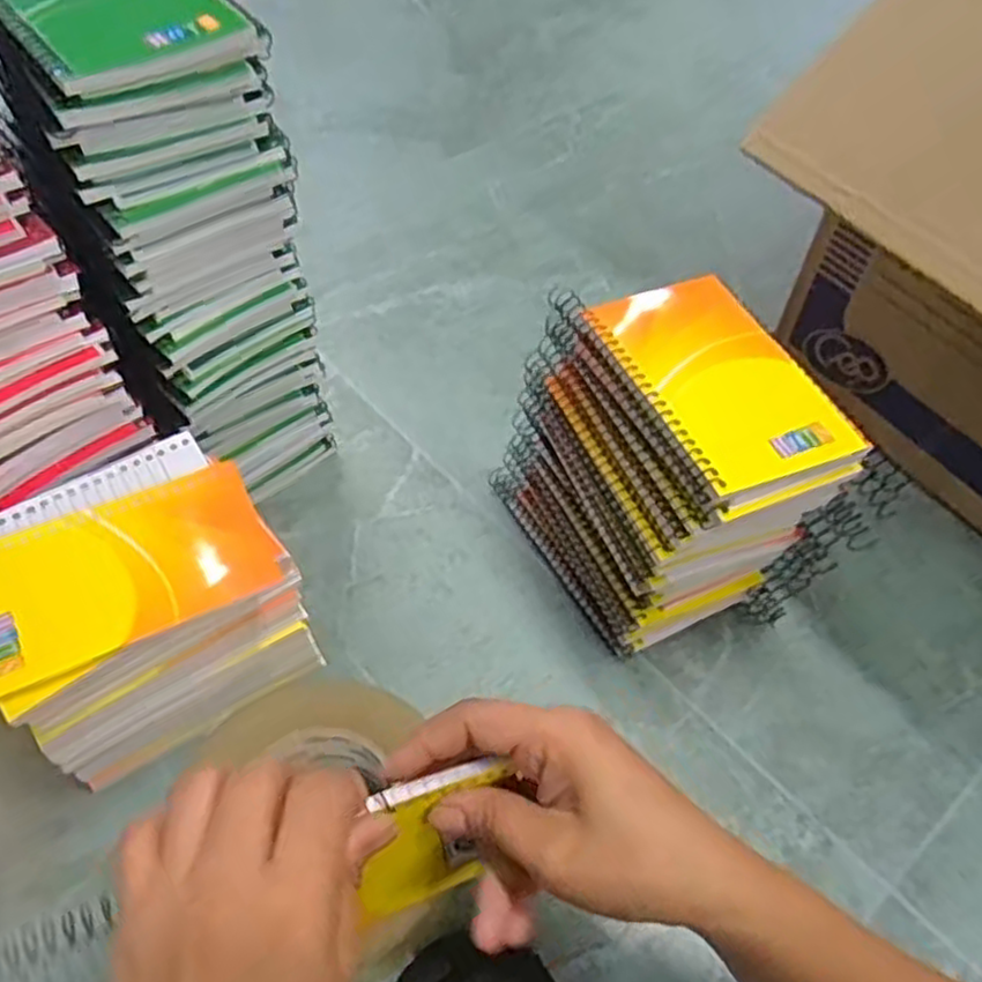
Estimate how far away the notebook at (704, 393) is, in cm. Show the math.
Opposite edges: (578, 317), (869, 448)
True size ≈ 15.2 cm
Size in the image = √((869 - 578)² + (448 - 317)²) = 319 px
Focal length ≈ 820 px
Distance from the camera = focal length · true size / size in the image = 820 · 15.2 / 319 = 39.1 cm
